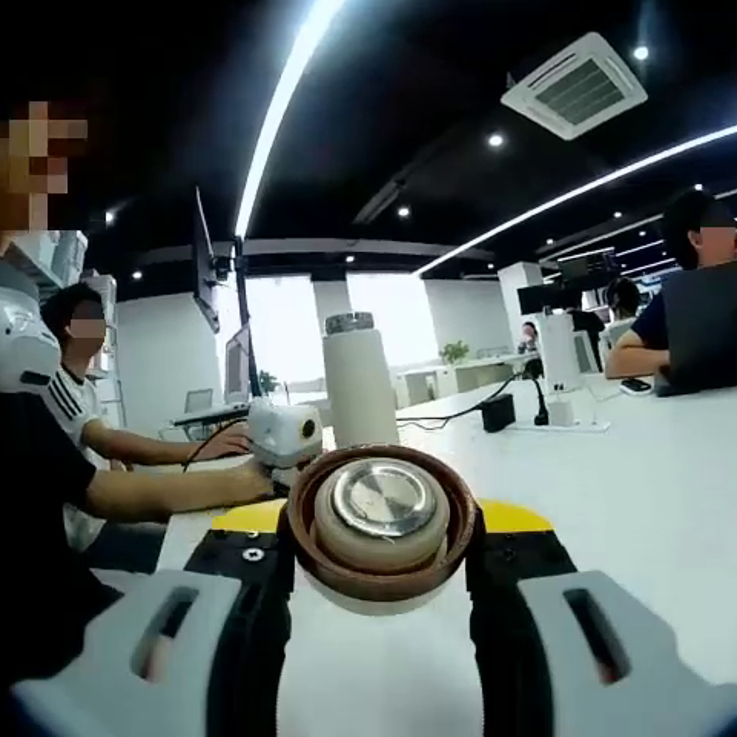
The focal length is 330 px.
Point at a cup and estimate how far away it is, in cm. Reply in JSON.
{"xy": [360, 384], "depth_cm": 30.5}
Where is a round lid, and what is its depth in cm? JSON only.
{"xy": [383, 522], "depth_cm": 8.5}
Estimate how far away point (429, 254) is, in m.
5.362
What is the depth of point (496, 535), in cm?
8.0
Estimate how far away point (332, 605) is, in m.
0.171
